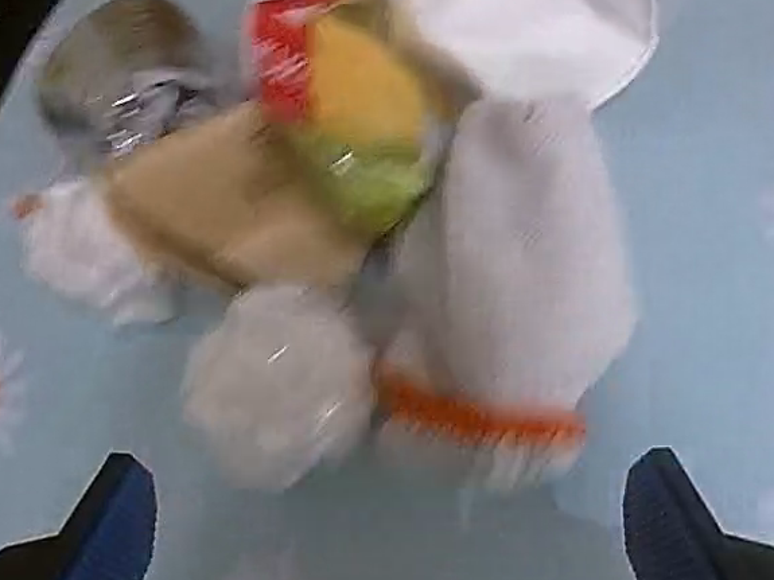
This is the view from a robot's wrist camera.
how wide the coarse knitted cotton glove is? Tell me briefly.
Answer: My estimate is 61 mm.
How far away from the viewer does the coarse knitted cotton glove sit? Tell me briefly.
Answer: Approximately 174 mm.
